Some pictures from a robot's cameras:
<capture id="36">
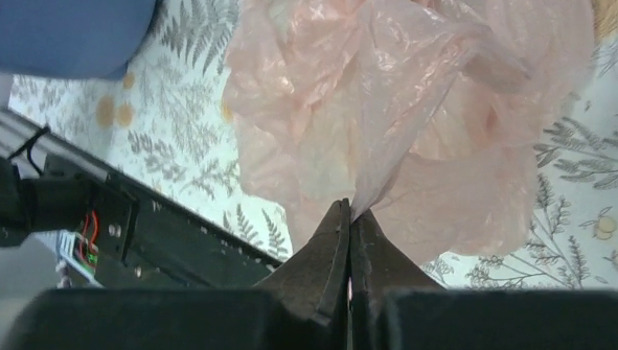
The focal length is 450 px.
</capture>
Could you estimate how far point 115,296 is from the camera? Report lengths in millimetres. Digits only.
36
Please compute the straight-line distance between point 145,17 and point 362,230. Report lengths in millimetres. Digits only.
439
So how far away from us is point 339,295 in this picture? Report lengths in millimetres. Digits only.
76
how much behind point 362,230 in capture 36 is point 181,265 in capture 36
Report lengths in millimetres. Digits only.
346
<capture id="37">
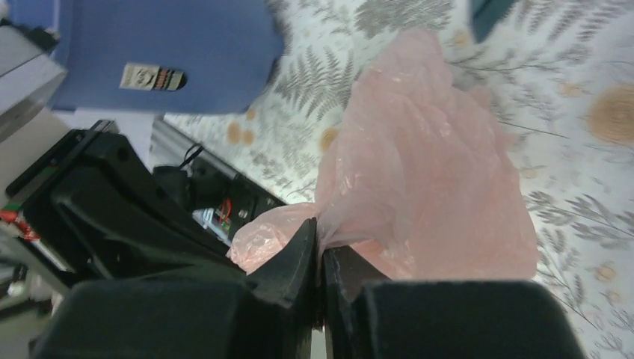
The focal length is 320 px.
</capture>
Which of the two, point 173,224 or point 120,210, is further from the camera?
point 173,224
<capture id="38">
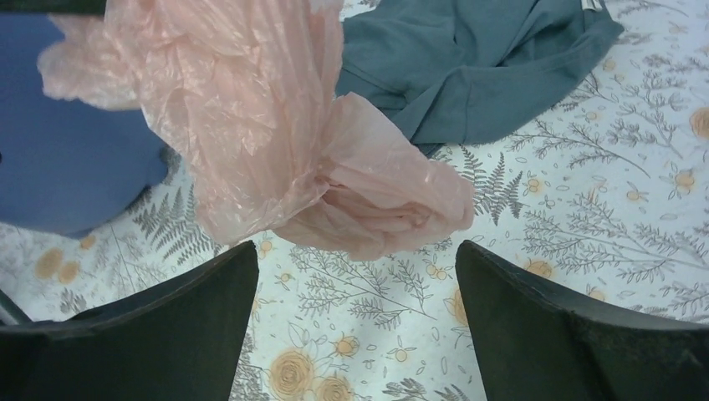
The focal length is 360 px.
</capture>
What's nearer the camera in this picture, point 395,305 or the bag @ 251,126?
bag @ 251,126
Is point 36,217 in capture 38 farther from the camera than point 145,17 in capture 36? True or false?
False
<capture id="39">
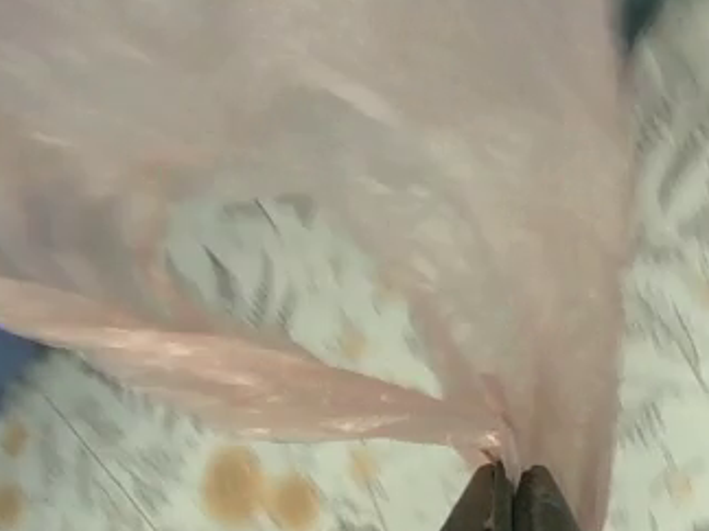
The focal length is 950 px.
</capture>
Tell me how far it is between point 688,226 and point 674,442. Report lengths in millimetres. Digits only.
88
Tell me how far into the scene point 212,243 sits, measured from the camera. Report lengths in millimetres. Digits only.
528
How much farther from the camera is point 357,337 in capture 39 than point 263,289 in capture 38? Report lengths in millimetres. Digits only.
102
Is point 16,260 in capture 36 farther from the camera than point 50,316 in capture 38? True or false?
True
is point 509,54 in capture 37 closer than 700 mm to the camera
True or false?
True
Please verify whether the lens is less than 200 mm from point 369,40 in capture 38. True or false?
False
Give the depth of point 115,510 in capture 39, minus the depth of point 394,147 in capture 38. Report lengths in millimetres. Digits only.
383
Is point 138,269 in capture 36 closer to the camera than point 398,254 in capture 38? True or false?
False
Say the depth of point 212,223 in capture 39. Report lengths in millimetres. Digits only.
532
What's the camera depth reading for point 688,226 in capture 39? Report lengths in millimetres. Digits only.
370
